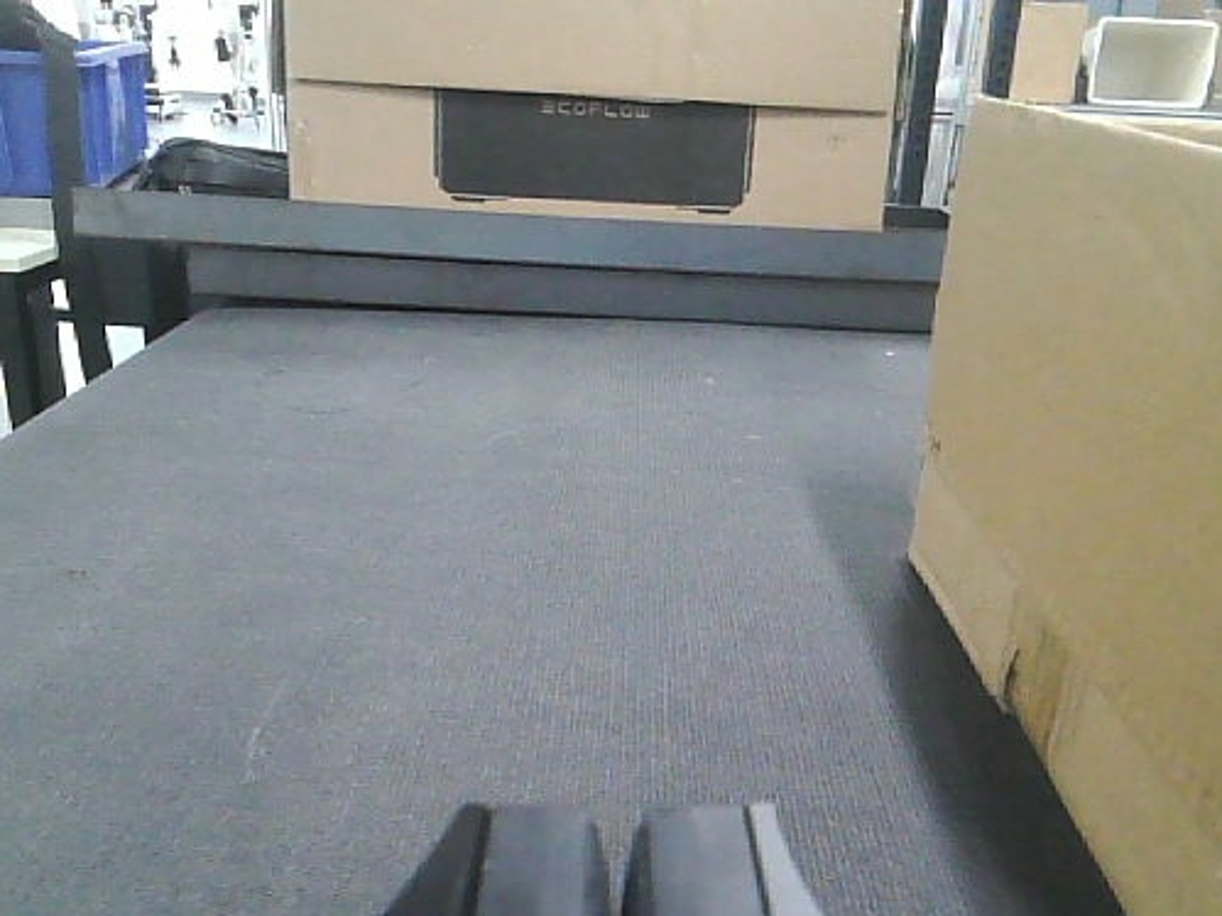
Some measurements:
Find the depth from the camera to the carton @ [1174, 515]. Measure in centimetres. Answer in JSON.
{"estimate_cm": 29.5}
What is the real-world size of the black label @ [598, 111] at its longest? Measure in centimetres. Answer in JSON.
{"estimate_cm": 23.6}
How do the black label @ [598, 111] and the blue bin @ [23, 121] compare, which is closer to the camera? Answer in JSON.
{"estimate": "black label"}
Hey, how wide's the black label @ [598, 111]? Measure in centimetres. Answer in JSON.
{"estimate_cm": 7.2}
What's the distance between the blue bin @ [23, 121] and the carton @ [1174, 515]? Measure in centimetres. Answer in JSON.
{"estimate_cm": 135.1}
